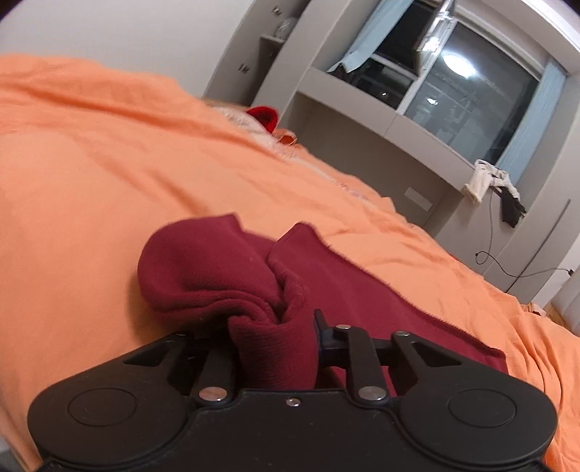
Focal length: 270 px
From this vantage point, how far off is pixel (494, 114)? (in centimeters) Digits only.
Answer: 179.6
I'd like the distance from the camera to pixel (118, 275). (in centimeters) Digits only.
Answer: 13.5
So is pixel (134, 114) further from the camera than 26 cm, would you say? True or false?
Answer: True
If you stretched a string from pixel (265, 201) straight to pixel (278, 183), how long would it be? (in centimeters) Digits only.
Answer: 8.8
